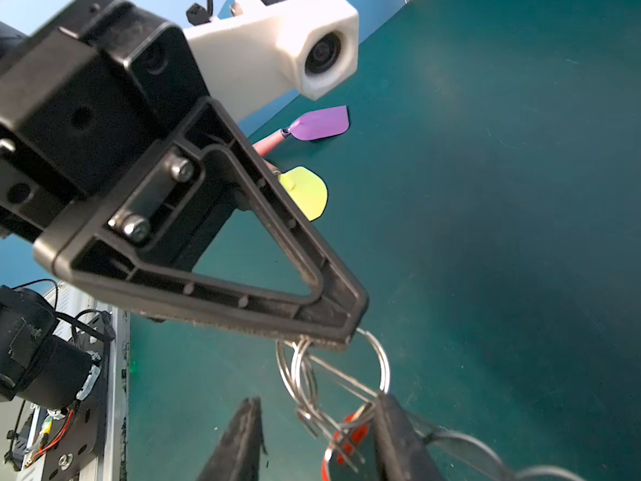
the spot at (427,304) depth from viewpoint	0.302 m.
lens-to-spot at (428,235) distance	0.340 m.
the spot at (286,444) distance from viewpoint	0.292 m.
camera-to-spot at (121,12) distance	0.096 m.
